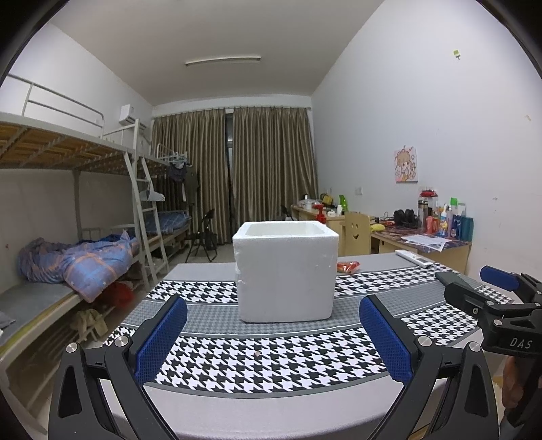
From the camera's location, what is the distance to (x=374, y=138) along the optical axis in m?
1.889

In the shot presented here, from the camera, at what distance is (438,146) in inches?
41.57

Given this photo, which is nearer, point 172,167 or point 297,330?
point 297,330

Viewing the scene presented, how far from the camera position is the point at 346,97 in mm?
2310

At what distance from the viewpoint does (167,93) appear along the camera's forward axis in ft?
9.918

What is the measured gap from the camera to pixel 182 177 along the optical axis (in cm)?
288.4

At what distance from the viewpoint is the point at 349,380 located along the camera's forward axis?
0.684 ft

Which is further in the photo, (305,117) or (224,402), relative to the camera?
(305,117)

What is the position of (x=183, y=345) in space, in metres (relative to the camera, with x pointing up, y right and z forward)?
(-0.178, -0.144, 0.283)

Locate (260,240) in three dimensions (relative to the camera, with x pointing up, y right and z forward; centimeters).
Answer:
(-0.7, -1.9, 32.6)

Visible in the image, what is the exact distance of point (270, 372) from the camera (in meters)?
0.237

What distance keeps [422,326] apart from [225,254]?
3305 mm

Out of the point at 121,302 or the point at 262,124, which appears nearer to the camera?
the point at 121,302

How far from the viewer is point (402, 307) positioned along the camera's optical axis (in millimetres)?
365

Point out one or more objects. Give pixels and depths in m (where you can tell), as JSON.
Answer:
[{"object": "white foam box", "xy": [286, 273], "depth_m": 0.337}, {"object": "cluttered desk", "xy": [423, 237]}, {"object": "bunk bed", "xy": [42, 303]}, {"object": "houndstooth cloth", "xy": [258, 358], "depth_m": 0.265}]

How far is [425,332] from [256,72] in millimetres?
3943

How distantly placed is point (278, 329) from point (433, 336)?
28.3cm

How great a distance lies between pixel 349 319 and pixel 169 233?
10.207 ft
